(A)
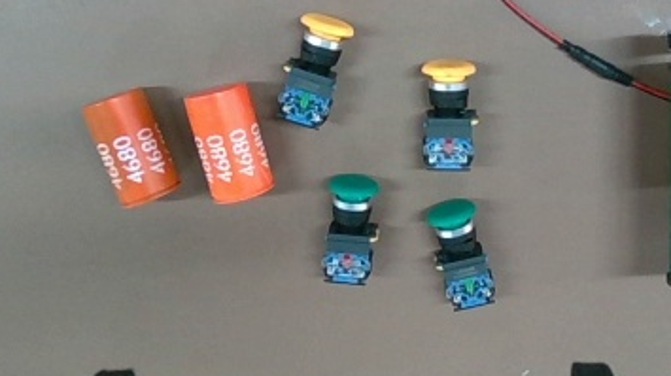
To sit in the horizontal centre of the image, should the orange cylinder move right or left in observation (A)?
right
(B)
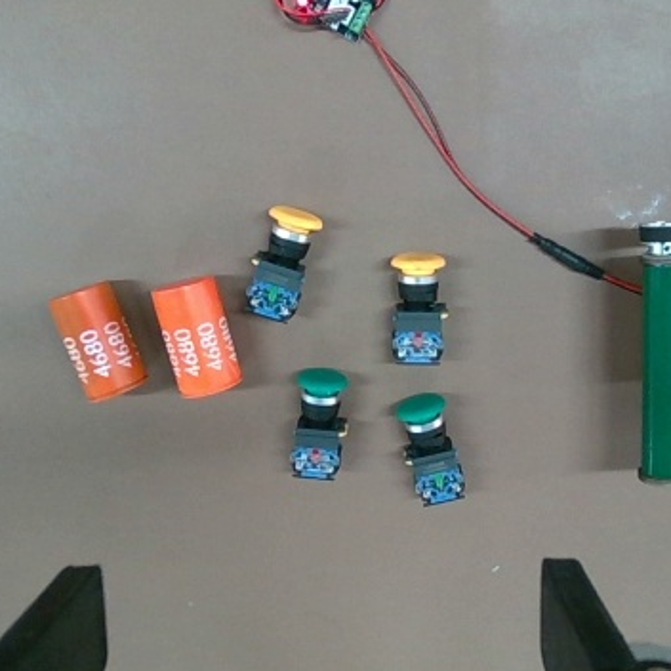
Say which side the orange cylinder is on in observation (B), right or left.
left
